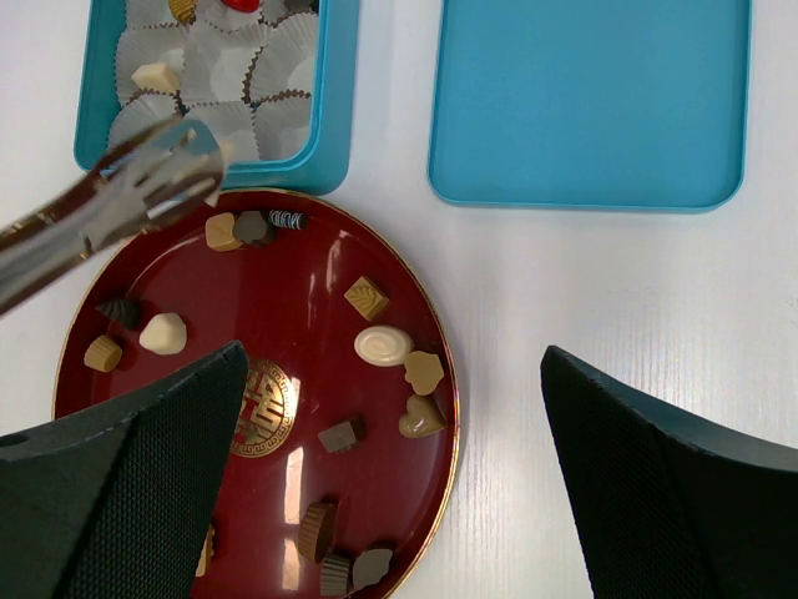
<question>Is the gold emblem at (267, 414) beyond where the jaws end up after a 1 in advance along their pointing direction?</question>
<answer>yep</answer>
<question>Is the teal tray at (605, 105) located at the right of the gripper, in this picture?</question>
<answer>yep</answer>
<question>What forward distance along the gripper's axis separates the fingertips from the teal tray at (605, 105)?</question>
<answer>I'd say 8.4 in.</answer>
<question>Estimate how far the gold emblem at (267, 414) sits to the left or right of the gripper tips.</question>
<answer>From here, 3.6 in to the left.</answer>
